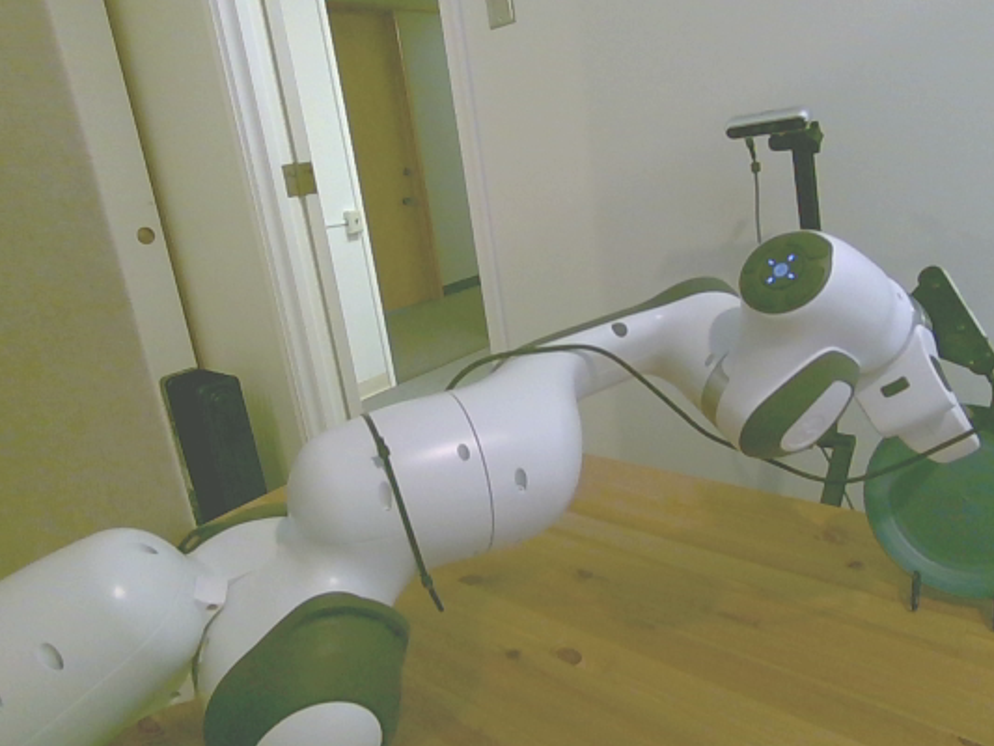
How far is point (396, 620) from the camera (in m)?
0.413
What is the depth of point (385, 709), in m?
0.393
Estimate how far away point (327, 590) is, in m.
0.403
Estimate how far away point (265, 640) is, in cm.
38.0
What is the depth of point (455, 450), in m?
0.428
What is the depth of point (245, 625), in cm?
39.6
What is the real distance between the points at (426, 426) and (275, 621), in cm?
13.2
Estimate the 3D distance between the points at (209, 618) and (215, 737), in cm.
7.0
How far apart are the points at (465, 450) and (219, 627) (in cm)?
16.7
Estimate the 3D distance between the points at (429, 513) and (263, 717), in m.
0.128
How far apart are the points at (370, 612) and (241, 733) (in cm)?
8.2
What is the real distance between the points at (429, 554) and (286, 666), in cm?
9.8
